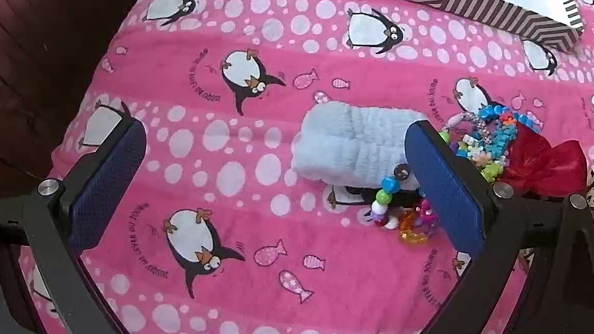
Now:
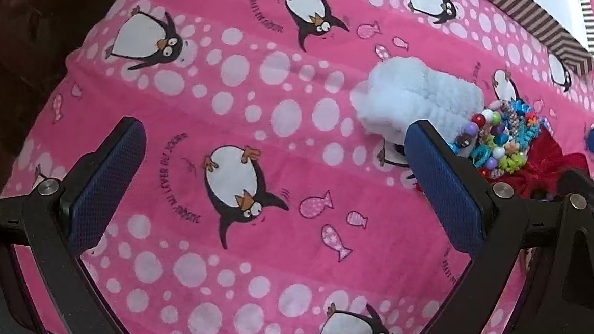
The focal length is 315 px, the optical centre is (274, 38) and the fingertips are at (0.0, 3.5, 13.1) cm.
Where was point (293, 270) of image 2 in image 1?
[258, 313]
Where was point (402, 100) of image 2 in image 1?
[325, 146]
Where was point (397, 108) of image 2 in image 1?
[319, 156]
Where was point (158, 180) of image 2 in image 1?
[129, 244]
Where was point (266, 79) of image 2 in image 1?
[208, 147]
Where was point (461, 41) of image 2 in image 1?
[411, 62]
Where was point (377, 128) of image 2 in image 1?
[313, 175]
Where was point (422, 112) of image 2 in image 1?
[348, 154]
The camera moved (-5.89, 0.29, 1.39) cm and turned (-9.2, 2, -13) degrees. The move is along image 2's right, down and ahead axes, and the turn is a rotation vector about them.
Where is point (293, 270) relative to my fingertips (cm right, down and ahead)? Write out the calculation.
Same point in image 1: (258, 313)
Lens distortion: too large to triangulate
Estimated depth ≈ 14.1 cm
Right of the camera ≈ 1.1 cm
Down from the camera ≈ 12.9 cm
From the fingertips = (right, down, depth) − fingertips = (1.1, 12.9, 14.1) − (0.0, 3.5, 13.1) = (1.1, 9.4, 1.0) cm
Between the fingers? no
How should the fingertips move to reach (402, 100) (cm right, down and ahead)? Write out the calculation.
Same point in image 1: (325, 146)
Lens distortion: too large to triangulate
Estimated depth ≈ 15.9 cm
Right of the camera ≈ 7.0 cm
Down from the camera ≈ 3.4 cm
From the fingertips = (right, down, depth) − fingertips = (7.0, 3.4, 15.9) − (0.0, 3.5, 13.1) = (7.0, -0.1, 2.8) cm
Between the fingers? no
